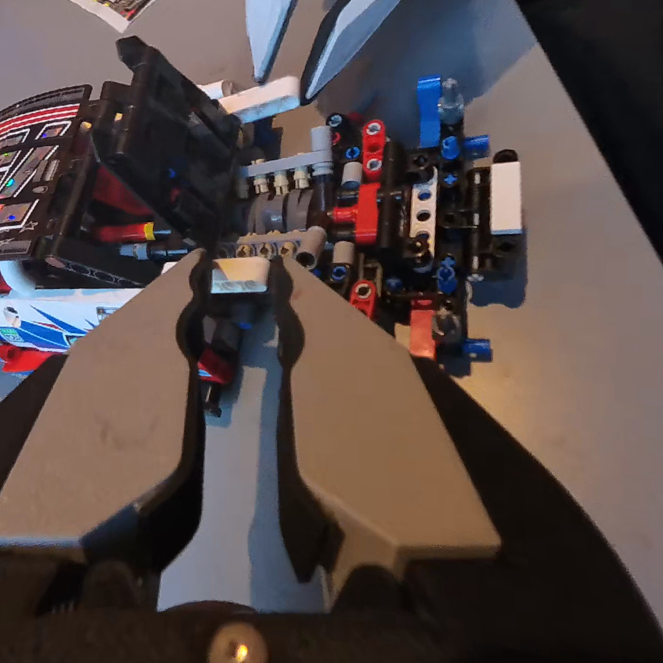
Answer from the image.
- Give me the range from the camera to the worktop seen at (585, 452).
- 6.3 inches
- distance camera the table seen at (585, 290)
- 6.9 inches
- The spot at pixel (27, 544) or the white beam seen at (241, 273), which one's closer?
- the spot at pixel (27, 544)
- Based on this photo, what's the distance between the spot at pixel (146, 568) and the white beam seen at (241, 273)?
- 3.7 inches
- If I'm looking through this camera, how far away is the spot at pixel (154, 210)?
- 5.6 inches
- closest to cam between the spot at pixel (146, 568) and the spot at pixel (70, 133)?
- the spot at pixel (146, 568)
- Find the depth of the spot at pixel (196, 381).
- 3.4 inches
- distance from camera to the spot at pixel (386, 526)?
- 2.7 inches
